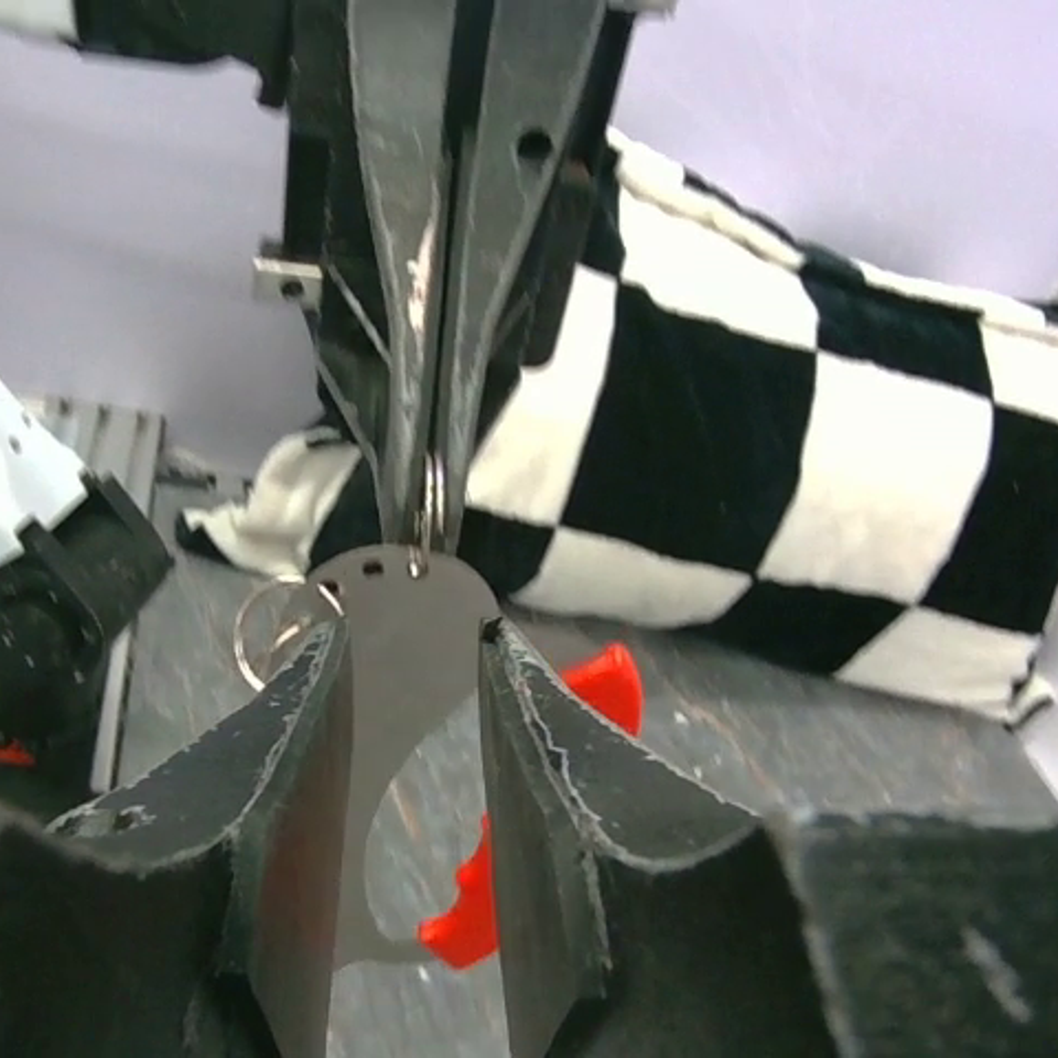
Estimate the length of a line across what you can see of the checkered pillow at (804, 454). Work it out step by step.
Physical span ≈ 28.5 cm
Endpoints: (737, 646), (871, 268)
Span in pixels = √((871 − 737)² + (646 − 268)²) = 401 px
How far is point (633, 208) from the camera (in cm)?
59.7
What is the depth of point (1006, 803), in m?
0.713
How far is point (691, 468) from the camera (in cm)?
60.4
